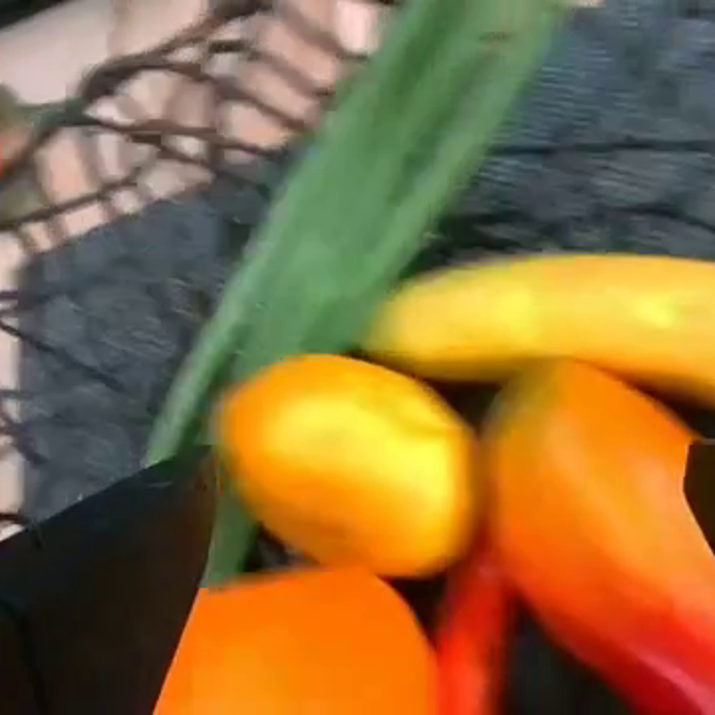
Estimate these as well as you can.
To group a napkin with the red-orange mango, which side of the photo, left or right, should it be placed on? right
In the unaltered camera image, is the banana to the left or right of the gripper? right
